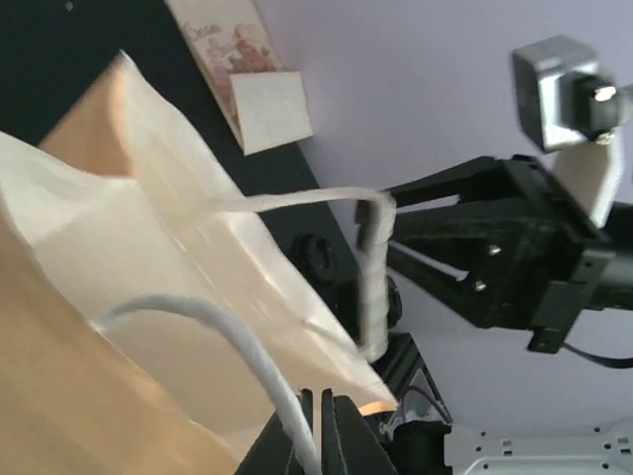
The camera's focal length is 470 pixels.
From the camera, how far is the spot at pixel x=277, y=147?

about 29.0 inches

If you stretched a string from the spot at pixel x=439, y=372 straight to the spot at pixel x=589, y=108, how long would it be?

about 29.3 inches

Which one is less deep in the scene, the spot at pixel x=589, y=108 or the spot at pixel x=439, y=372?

the spot at pixel x=589, y=108

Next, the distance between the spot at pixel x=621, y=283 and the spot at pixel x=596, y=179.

about 2.2 inches

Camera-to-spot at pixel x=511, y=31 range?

about 25.7 inches

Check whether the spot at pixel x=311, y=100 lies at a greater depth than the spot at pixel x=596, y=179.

yes

